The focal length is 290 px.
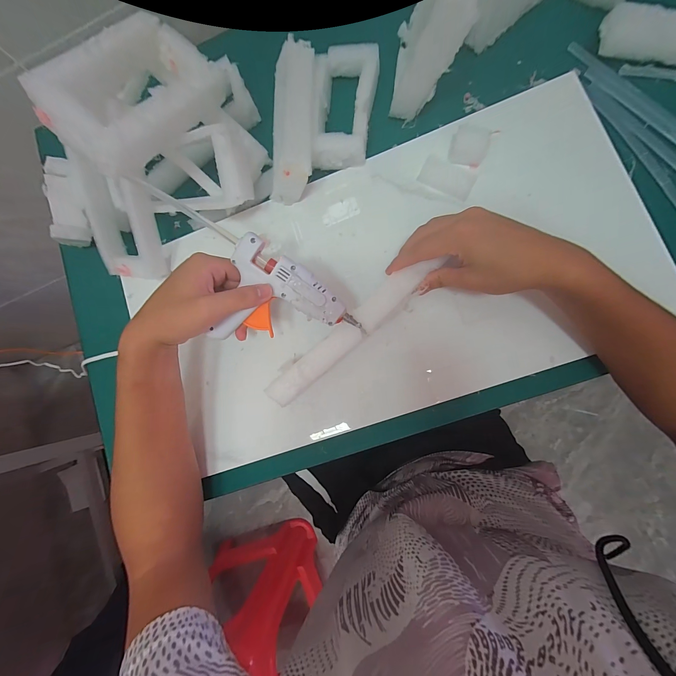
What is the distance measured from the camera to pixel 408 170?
1.127ft

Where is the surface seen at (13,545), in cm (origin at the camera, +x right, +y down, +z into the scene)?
(-127.1, 81.3, 114.1)

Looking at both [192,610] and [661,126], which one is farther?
[661,126]

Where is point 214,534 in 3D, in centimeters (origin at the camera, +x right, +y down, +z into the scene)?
(-46.5, 74.3, 110.0)

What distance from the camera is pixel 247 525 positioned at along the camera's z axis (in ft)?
3.560

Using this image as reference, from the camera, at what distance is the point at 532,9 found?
1.128 feet

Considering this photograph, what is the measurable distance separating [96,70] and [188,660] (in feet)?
1.609

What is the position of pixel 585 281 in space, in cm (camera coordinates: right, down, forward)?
(19.7, -4.5, 23.2)

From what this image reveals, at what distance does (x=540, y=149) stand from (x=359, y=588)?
1.616 ft

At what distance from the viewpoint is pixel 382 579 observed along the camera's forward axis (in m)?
0.277

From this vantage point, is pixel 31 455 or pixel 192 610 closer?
pixel 192 610

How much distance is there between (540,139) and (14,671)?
2.130 meters

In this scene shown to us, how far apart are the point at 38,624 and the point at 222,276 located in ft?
5.989

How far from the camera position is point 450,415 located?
1.061ft

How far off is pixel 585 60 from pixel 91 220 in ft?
1.928

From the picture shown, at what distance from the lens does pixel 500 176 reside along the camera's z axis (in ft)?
1.073

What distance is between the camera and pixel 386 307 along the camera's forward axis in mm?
308

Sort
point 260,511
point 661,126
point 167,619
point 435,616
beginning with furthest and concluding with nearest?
point 260,511 > point 661,126 > point 167,619 > point 435,616

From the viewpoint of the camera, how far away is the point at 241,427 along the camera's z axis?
1.149 feet

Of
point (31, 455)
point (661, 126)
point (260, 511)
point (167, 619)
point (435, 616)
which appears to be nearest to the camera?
point (435, 616)

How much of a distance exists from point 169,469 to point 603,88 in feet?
2.024

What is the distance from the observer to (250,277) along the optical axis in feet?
0.913
